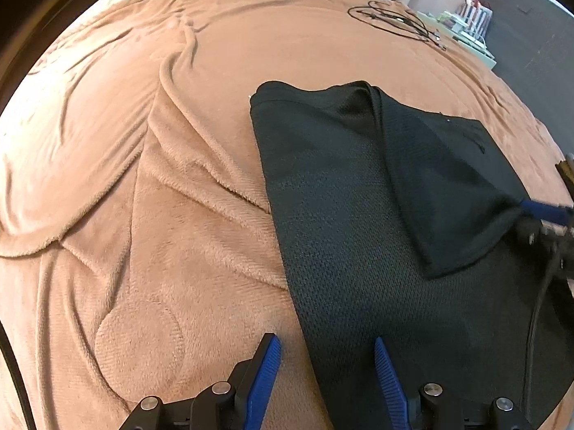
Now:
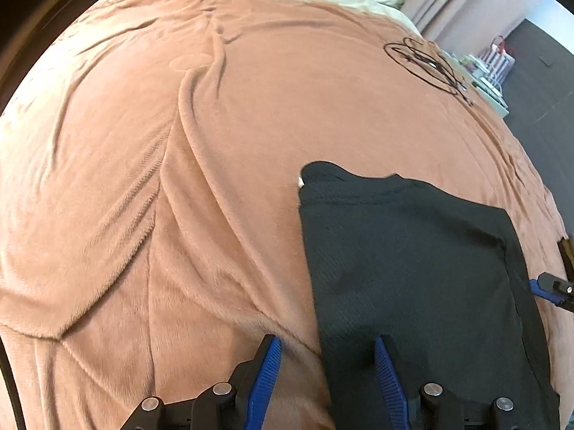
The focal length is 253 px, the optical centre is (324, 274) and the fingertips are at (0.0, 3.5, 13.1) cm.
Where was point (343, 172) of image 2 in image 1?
[292, 88]
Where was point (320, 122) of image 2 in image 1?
[282, 66]
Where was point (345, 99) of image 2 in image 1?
[307, 50]
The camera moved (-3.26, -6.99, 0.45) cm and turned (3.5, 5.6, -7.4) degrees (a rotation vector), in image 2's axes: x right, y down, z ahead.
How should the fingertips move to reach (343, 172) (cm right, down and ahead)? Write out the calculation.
Match in image 1: (292, 88)
Lens distortion: too large to triangulate
Estimated depth ≈ 15.6 cm
Right of the camera ≈ 1.2 cm
Down from the camera ≈ -6.7 cm
From the fingertips = (right, down, depth) - fingertips = (1.2, -6.7, 15.6) - (0.0, 3.5, 13.1) = (1.2, -10.2, 2.5) cm
Between the fingers? no
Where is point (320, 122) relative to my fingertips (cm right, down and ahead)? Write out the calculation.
Match in image 1: (282, 66)
Lens distortion: too large to triangulate
Estimated depth ≈ 19.3 cm
Right of the camera ≈ -0.3 cm
Down from the camera ≈ -13.5 cm
From the fingertips = (right, down, depth) - fingertips = (-0.3, -13.5, 19.3) - (0.0, 3.5, 13.1) = (-0.3, -17.0, 6.2) cm
Between the fingers? no
